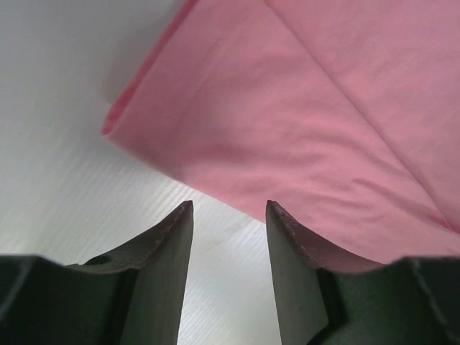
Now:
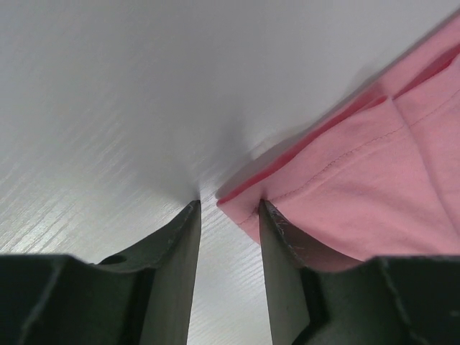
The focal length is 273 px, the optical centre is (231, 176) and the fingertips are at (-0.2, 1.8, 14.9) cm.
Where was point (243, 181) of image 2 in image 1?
[113, 102]
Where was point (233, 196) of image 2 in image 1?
[113, 122]
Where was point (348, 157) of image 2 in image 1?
[215, 50]
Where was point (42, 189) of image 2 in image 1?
out of view
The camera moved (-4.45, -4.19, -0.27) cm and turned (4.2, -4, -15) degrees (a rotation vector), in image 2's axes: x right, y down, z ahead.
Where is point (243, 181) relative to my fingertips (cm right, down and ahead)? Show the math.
Same point in image 1: (113, 102)
Lens distortion: small
Without the rotation = (113, 102) rotated by (-4.2, 4, 15) degrees = (156, 100)
Shift in x = 156 - 243 = -87 px
Pixels from centre = 156 - 231 = -75 px
Depth = (focal length * move right - pixels from centre * move ahead) / shift = (273 * (-4.45) - (-75) * (-0.27)) / (-87) = (-1214.85 - 20.25) / (-87) = -1235.1 / (-87) = 14.2 cm
Right of the camera = (x - centre x) * depth / focal length = (243 - 231) * 14.2 / 273 = 0.6 cm
Down from the camera = (y - centre y) * depth / focal length = (181 - 176) * 14.2 / 273 = 0.3 cm
Offset = (right, down, depth) - fingertips = (0.6, 0.3, 14.2) - (-0.2, 1.8, 14.9) = (0.8, -1.5, -0.7) cm
Would closing now pinch that exact spot? maybe
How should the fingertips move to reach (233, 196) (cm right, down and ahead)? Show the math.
Same point in image 1: (113, 122)
Lens distortion: small
Without the rotation = (113, 122) rotated by (-4.2, 4, 15) degrees = (151, 118)
Shift in x = 151 - 233 = -82 px
Pixels from centre = 151 - 231 = -80 px
Depth = (focal length * move right - pixels from centre * move ahead) / shift = (273 * (-4.45) - (-80) * (-0.27)) / (-82) = (-1214.85 - 21.6) / (-82) = -1236.45 / (-82) = 15.1 cm
Right of the camera = (x - centre x) * depth / focal length = (233 - 231) * 15.1 / 273 = 0.1 cm
Down from the camera = (y - centre y) * depth / focal length = (196 - 176) * 15.1 / 273 = 1.1 cm
Offset = (right, down, depth) - fingertips = (0.1, 1.1, 15.1) - (-0.2, 1.8, 14.9) = (0.3, -0.7, 0.2) cm
Would closing now pinch that exact spot? maybe
